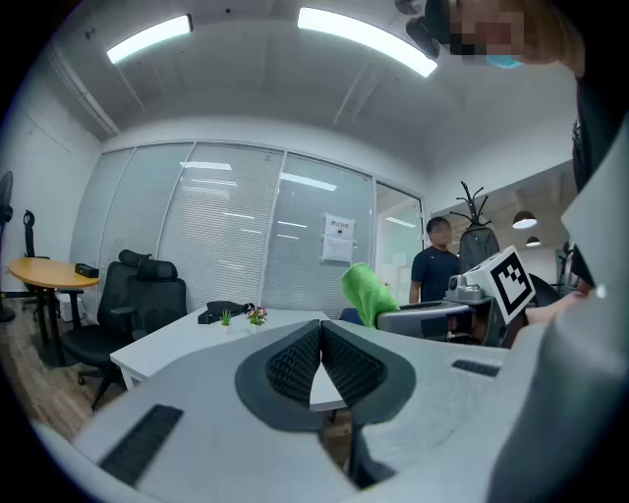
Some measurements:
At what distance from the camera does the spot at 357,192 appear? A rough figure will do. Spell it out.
five feet
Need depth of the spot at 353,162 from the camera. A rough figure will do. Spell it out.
five feet
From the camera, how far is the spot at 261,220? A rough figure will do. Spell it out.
four feet
